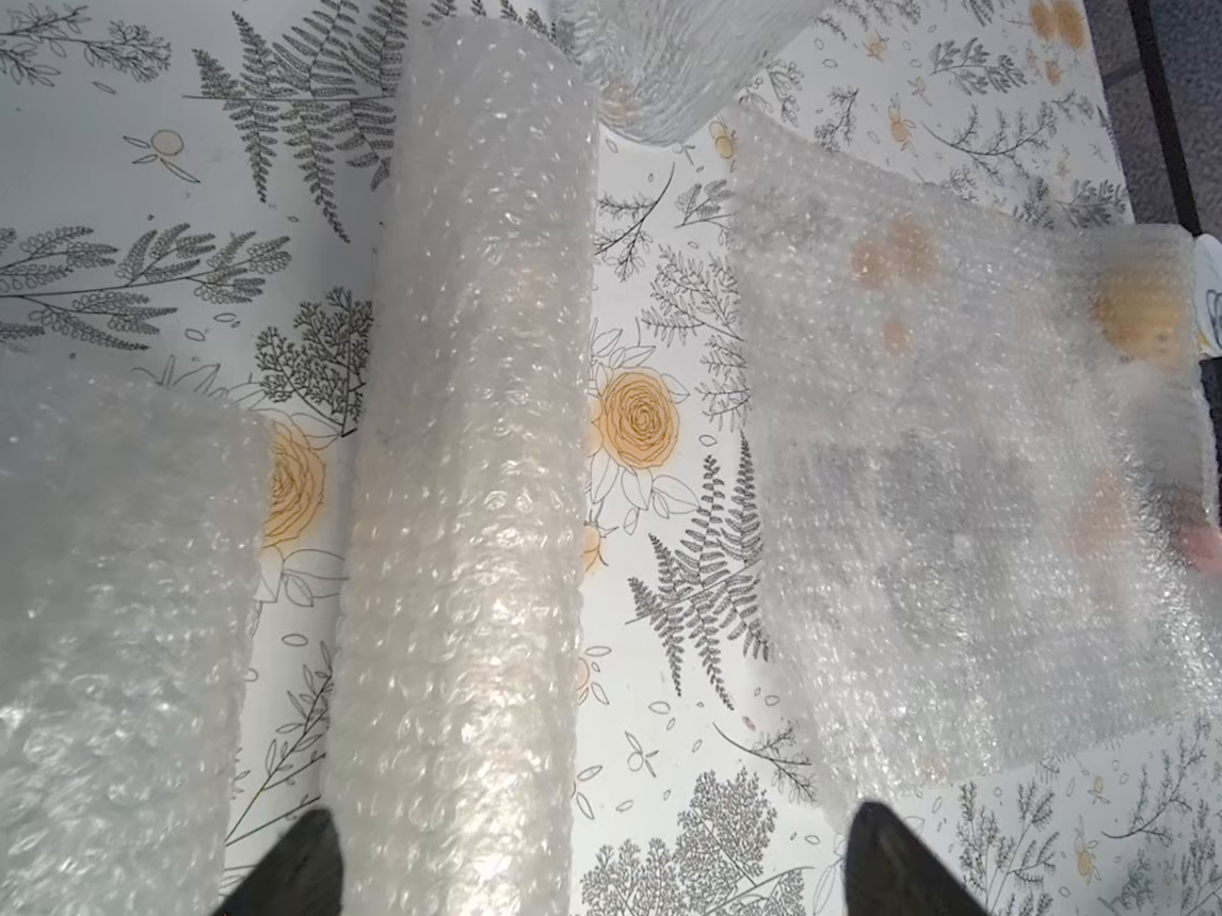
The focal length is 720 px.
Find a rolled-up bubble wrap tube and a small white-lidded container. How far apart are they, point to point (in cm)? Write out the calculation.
Rolled-up bubble wrap tube: at (450, 742), depth ~ 18.4 cm
Small white-lidded container: at (1218, 289), depth ~ 46.8 cm
Difference in the image plane ~ 47.6 cm
Depth difference = 46.8 - 18.4 = 28.4 cm
Straight-line distance = sqrt(difference in the image plane**2 + depth difference**2) = sqrt(47.6**2 + 28.4**2) = 55.4 cm
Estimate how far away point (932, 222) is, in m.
0.421
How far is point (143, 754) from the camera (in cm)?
14.6
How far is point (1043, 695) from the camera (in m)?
0.408
